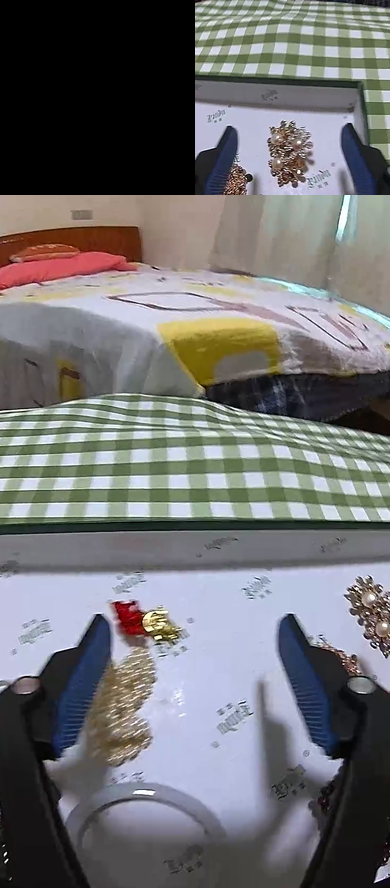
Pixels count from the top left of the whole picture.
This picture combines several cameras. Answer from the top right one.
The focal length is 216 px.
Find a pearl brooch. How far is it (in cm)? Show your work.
Pixel: (290, 152)
Opposite edges: (269, 153), (310, 154)
Span in the image = √((310 - 269)² + (154 - 153)²) = 41 px
Physical span ≈ 3.2 cm
Depth = focal length × physical span / span in the image = 216 × 3.2 / 41 = 16.9 cm
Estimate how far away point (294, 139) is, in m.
0.17
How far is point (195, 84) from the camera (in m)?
0.19
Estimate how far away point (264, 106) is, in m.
0.20
